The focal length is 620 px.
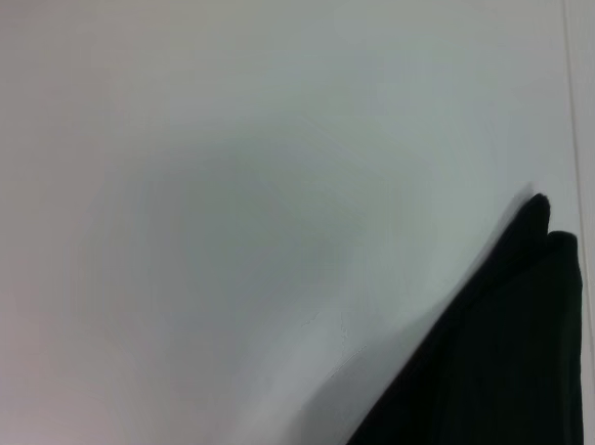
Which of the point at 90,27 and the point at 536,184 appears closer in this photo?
the point at 90,27

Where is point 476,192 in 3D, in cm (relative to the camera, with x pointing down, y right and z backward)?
(-1.3, 7.8, -27.5)

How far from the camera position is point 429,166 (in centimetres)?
24.9

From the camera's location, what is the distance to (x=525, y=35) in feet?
0.96

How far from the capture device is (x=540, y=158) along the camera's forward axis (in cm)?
32.1

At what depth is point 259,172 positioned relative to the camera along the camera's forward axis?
0.652 ft

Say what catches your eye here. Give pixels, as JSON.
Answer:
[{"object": "shirt", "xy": [505, 373]}]

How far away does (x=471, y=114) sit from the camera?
265mm

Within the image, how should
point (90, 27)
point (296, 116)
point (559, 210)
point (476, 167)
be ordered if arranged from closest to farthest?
point (90, 27) < point (296, 116) < point (476, 167) < point (559, 210)

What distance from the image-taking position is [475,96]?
0.27 metres

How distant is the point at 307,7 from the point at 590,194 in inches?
10.04

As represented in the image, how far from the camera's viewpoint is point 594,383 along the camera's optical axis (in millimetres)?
423

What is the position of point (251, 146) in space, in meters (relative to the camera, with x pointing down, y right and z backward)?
(-0.024, -0.014, -0.195)

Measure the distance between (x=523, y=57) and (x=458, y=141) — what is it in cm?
6.7

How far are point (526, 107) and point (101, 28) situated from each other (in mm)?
213

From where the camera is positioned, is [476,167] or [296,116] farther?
[476,167]

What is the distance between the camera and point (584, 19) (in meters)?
0.34

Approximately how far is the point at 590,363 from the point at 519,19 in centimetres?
24.3
